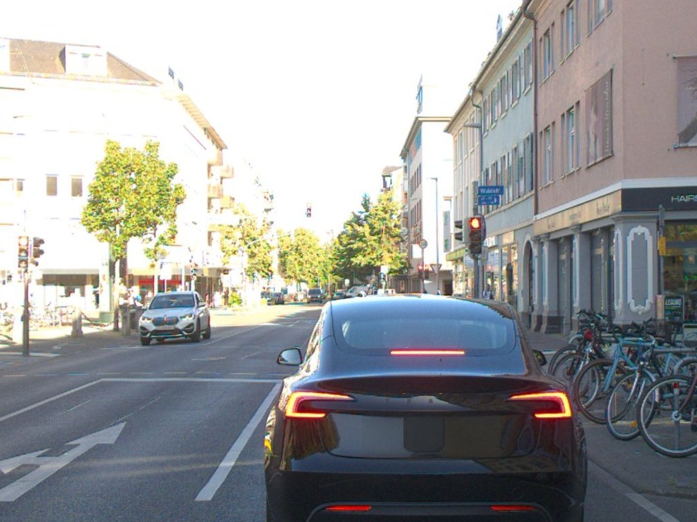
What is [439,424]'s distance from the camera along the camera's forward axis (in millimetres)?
5714

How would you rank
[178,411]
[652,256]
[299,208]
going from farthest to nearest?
1. [299,208]
2. [652,256]
3. [178,411]

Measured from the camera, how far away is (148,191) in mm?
44662

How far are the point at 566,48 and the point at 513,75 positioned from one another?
10508 mm

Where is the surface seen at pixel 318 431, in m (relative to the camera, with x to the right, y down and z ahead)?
(-0.15, 0.84, 5.69)

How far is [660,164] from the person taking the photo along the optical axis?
26975 millimetres

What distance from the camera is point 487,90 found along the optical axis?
52986mm

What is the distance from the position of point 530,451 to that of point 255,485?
3.49 m

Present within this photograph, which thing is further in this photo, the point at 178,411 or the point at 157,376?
the point at 157,376

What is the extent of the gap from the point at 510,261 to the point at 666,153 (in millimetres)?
19474

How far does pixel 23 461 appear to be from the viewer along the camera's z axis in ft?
33.1

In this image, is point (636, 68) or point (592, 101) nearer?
point (636, 68)

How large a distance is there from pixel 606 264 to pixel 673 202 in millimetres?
3689

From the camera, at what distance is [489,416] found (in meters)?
5.68

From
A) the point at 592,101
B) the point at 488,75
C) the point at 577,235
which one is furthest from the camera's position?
the point at 488,75

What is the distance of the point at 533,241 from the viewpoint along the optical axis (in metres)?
40.4

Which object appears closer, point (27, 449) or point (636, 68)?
point (27, 449)

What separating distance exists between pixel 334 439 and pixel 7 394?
12.6 meters

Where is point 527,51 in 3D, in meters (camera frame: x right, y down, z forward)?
(6.81, -7.61, 42.23)

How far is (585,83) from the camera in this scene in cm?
3160

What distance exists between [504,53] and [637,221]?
20151 millimetres

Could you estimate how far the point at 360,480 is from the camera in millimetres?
5632

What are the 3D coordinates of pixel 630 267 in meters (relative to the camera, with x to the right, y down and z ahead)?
(6.96, 0.15, 27.11)
